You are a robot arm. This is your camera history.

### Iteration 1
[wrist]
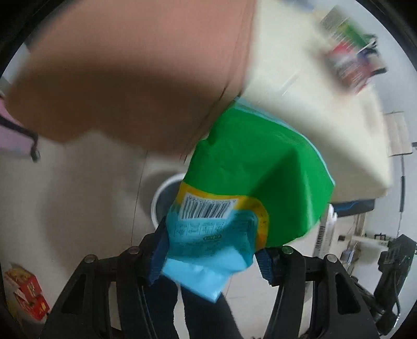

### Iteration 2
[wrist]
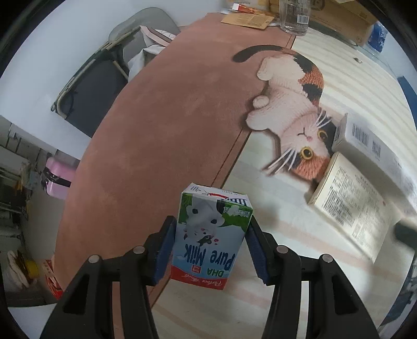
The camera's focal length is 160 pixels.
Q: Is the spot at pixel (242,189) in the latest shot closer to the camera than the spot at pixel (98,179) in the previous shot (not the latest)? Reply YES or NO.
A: YES.
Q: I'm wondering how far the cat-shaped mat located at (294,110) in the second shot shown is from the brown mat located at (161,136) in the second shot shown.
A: 180 mm.
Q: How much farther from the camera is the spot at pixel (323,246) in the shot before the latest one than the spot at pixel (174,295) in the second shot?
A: 23 mm.
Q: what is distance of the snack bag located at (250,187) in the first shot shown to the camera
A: 85 mm.
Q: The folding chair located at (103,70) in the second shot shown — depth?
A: 537 mm.
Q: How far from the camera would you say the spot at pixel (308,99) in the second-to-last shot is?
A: 121 mm.
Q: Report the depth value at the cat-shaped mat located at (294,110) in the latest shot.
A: 175 mm.
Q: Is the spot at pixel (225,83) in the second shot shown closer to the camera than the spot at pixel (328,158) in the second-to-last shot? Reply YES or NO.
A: NO.
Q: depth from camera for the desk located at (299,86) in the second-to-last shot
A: 119 mm.
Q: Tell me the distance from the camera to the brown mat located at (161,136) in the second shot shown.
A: 201 mm.
